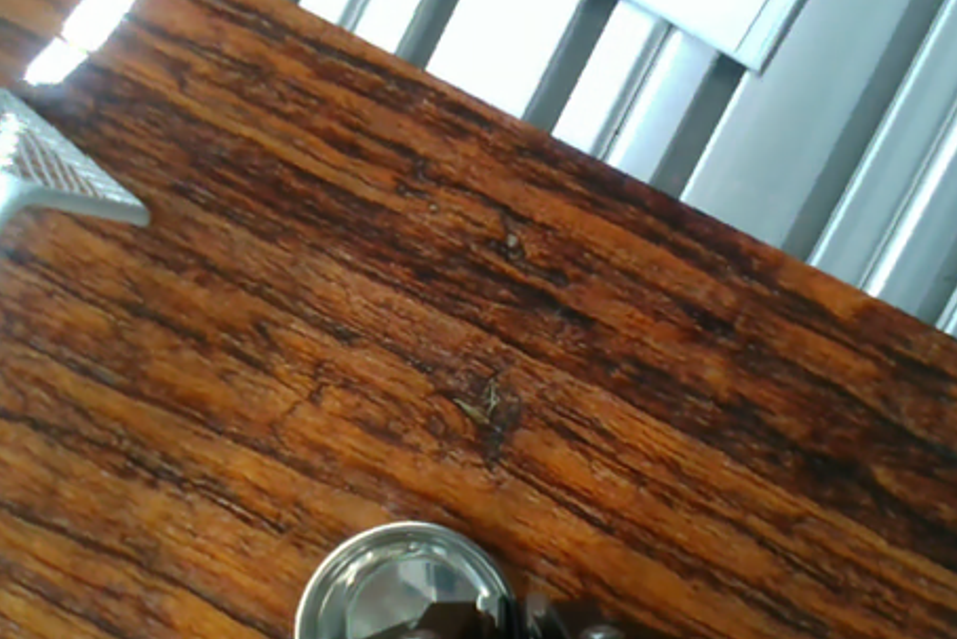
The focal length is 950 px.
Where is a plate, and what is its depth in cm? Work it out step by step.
Position in the image: (386, 597)
Edges: (300, 599), (500, 571)
Span in pixels = √((500 − 300)² + (599 − 571)²) = 202 px
Actual span ≈ 5.9 cm
Depth = focal length × actual span ÷ span in pixels = 950 × 5.9 ÷ 202 = 27.7 cm
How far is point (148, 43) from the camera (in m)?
0.280
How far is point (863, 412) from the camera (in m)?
0.271
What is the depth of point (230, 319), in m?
0.280
